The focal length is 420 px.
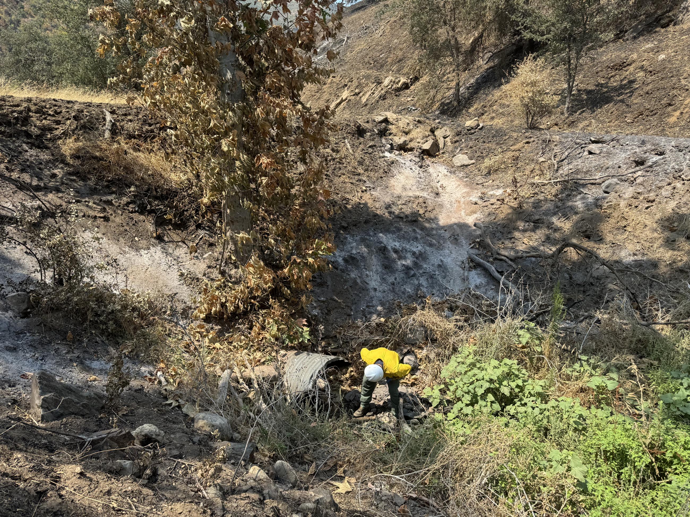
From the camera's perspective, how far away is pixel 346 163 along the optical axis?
9.51 metres

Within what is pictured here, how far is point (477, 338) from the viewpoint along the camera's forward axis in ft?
18.0

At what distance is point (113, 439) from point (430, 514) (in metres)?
2.41

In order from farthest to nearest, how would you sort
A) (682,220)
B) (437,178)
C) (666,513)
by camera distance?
(437,178), (682,220), (666,513)

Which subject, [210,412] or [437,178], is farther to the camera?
[437,178]

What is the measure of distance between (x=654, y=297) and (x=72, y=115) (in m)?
9.79

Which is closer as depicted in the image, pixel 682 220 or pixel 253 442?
pixel 253 442

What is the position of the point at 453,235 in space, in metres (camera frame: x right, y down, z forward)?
(2.20, -0.48, 8.59)

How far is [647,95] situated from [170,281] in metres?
13.3

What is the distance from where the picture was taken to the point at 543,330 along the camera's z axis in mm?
5996

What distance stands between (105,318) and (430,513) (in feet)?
12.8

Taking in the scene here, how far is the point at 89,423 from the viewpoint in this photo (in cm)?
301

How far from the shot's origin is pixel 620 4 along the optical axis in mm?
14250

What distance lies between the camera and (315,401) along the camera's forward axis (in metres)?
4.73

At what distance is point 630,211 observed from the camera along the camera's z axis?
7.79 metres

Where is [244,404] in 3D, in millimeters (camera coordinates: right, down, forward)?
(-974, 1416, 4102)

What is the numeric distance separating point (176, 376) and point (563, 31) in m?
14.2

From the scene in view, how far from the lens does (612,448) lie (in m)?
3.60

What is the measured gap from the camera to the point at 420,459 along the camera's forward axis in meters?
3.78

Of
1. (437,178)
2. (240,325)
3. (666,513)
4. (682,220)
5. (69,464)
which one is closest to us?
(69,464)

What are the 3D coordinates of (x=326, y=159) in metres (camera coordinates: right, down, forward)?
(-0.40, -2.12, 9.01)

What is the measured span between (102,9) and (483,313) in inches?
246
